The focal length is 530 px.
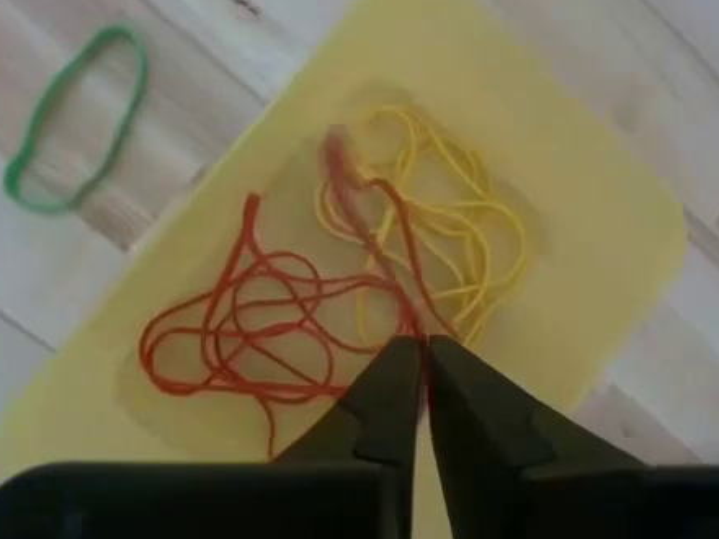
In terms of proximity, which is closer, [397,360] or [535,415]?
[535,415]

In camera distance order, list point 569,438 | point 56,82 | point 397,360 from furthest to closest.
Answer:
point 56,82, point 397,360, point 569,438

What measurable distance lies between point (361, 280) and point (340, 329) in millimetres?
22

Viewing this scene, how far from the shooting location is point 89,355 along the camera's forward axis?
0.666 feet

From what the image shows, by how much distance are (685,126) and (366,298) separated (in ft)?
0.549

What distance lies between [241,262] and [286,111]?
0.204 feet

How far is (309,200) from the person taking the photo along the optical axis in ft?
0.699

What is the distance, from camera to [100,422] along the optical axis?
20.4cm

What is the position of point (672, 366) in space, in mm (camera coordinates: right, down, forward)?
(145, 45, 243)

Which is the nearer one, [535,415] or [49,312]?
[535,415]

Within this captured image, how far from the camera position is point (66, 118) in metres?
0.198

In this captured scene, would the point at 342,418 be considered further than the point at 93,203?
No

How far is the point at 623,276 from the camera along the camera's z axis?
0.776 ft

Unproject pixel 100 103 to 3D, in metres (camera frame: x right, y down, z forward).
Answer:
(-0.097, -0.062, 0.200)

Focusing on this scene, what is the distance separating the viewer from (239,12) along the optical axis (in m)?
0.206

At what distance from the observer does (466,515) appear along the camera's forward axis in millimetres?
79

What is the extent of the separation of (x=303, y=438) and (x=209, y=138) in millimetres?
166

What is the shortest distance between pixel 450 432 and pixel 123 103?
17.9 cm

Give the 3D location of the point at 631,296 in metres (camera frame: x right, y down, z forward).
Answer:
(0.124, 0.012, 0.238)

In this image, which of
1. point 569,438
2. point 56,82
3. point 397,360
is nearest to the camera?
point 569,438

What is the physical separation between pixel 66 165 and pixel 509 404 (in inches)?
7.45

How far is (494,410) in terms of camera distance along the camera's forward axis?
0.072 meters

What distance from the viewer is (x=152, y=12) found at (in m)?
0.201
